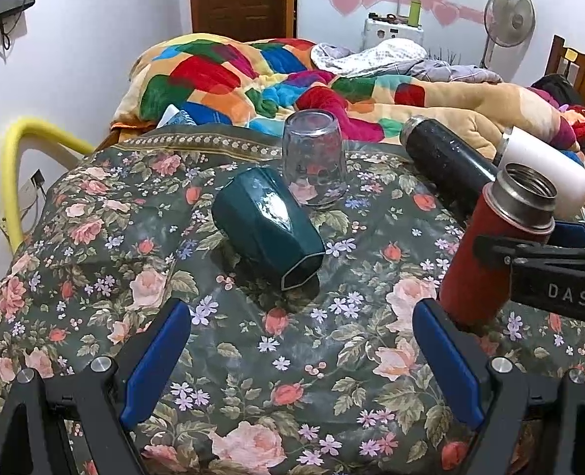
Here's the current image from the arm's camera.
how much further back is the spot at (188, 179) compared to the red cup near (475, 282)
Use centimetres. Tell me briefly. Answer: by 18.5 centimeters
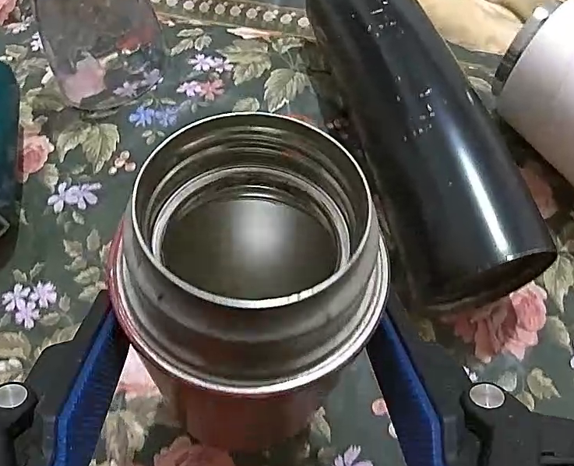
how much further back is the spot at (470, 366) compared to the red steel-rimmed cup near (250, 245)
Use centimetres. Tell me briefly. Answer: by 8.5 centimeters
